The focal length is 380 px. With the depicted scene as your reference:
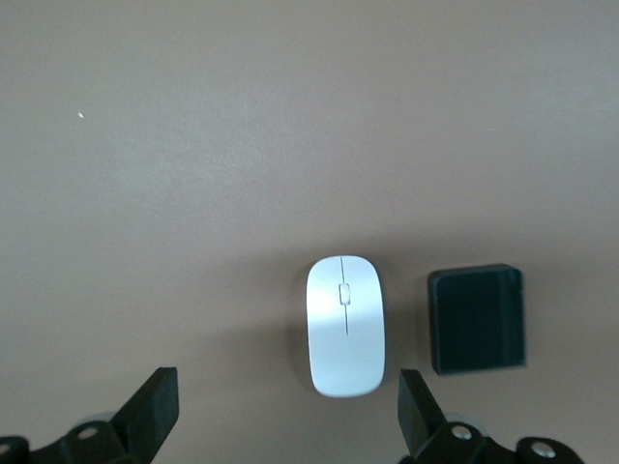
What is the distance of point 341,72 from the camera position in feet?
0.93

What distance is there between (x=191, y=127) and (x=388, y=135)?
15.0 cm

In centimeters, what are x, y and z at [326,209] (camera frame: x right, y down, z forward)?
(1.1, -2.1, 29.5)

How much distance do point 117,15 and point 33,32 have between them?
6.1cm

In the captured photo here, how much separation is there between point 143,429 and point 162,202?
19.7cm

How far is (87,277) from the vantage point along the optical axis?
28.9 centimetres

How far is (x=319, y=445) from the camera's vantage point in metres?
0.31

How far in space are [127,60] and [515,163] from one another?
0.31 metres

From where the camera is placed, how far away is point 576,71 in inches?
11.54

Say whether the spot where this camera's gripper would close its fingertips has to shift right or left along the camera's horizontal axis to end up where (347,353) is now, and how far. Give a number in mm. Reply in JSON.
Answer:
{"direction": "right", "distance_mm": 37}

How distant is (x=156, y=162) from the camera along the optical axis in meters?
0.28

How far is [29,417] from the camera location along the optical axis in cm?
29.7

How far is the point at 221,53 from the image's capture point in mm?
278

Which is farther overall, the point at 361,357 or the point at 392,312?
the point at 392,312

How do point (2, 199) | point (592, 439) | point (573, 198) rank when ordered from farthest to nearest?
point (592, 439), point (573, 198), point (2, 199)

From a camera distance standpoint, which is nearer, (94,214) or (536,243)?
(94,214)

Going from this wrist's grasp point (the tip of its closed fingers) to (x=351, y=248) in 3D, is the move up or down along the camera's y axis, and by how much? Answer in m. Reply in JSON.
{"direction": "up", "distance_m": 0.052}

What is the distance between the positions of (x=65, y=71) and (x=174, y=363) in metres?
0.24

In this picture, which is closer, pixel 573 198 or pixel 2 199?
pixel 2 199

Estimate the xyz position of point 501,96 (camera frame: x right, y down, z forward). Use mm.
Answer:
(148, -110, 292)

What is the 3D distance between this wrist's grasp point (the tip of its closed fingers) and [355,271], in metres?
0.13

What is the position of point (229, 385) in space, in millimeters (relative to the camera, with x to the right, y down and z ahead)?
(-67, 122, 304)

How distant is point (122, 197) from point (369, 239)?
0.19m

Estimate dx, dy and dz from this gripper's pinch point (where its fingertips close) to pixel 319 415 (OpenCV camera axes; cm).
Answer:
(1.6, 8.7, 14.8)

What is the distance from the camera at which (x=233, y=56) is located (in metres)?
0.28

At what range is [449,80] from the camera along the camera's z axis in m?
0.29

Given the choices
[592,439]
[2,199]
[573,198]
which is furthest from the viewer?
[592,439]
